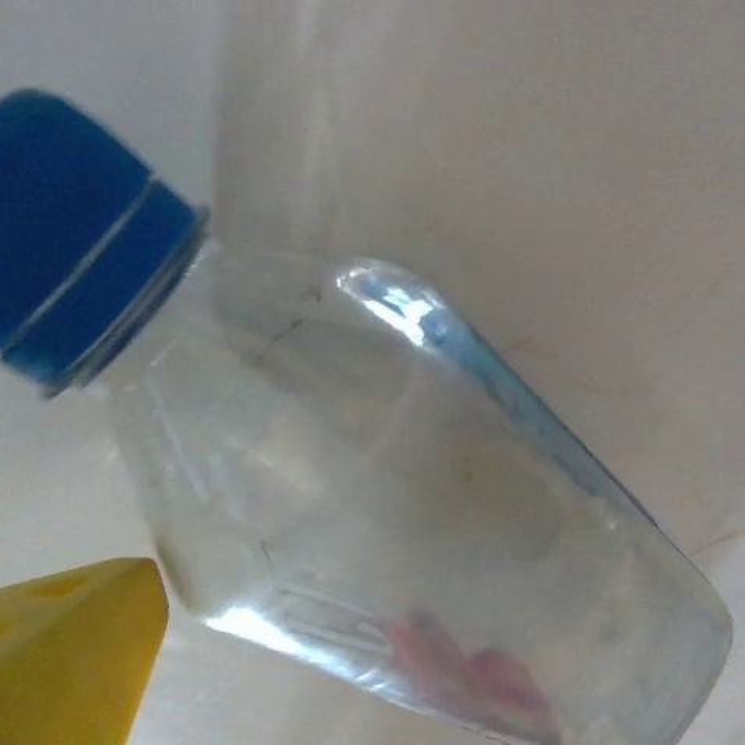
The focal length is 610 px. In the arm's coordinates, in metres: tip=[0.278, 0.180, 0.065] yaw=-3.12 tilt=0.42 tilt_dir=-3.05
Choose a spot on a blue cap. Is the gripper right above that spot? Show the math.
Blue cap: pixel (65, 233)
Going straight down, the gripper lands at: (388, 459)
Error right in the image ≈ -0.044 m
Error up in the image ≈ 0.055 m
Image right, in the arm's axes = (cos(yaw), sin(yaw)) = (cos(-3.12), sin(-3.12)) = (-1.000, -0.022)
Image up, in the arm's axes = (-sin(yaw), cos(yaw)) = (0.022, -1.000)
Move = error right × image right + error up × image up = -0.044 × (-1.000, -0.022) + 0.055 × (0.022, -1.000) = (0.045, -0.054) m
New position = tip + move = (0.278, 0.180) + (0.045, -0.054) = (0.323, 0.126) m
Distance to move = √(0.045² + (-0.054)²) = 0.070 m
Lined up (within 0.02 m)? 0.070 ≥ 0.02, so no
